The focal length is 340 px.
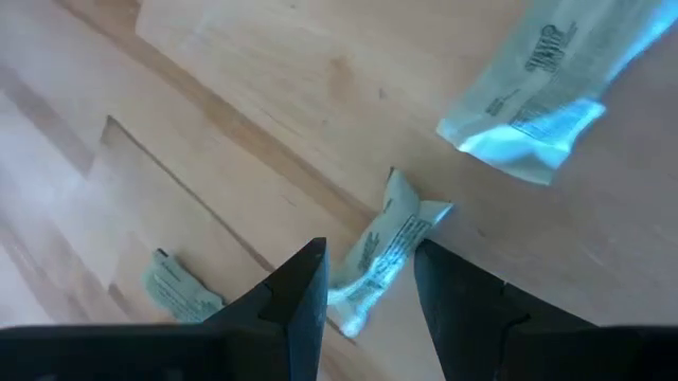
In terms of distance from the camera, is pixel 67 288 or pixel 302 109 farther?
pixel 67 288

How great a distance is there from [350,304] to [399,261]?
0.073 ft

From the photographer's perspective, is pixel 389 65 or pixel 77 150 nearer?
pixel 389 65

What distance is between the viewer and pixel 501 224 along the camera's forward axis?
0.097 metres

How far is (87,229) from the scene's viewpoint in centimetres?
19.2

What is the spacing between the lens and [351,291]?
10.8cm

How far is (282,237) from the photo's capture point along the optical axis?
5.18 inches

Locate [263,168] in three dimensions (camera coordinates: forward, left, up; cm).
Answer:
(13.3, 3.0, 1.0)

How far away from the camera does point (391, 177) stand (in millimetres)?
109

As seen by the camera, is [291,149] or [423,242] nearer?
[423,242]

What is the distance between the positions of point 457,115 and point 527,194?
0.029m

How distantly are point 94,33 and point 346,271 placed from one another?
7.15 inches

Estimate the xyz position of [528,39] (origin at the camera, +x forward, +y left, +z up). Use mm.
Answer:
(89, -49, 41)

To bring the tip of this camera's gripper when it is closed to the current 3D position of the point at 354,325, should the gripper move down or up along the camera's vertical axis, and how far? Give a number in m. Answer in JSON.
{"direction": "down", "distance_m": 0.025}

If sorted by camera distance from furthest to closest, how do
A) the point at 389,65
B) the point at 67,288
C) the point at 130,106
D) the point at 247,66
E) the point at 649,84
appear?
the point at 67,288
the point at 130,106
the point at 247,66
the point at 389,65
the point at 649,84

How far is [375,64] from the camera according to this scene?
11.0 cm

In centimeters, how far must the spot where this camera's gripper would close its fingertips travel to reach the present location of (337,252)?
1.7

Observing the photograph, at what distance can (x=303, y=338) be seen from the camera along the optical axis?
6.9 centimetres

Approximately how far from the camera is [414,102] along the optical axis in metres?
0.105

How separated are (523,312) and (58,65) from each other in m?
0.253

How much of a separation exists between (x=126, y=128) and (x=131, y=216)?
4.4cm

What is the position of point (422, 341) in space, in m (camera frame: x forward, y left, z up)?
(0.110, -0.026, -0.047)

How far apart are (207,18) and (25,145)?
0.170 meters

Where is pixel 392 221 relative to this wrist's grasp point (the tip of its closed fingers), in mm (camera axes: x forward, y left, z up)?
(-7, -5, 11)

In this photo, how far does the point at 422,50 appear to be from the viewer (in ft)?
0.338

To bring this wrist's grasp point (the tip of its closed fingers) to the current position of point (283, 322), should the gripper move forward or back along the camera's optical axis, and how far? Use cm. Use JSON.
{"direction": "back", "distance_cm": 5.1}

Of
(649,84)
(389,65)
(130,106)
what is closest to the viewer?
(649,84)
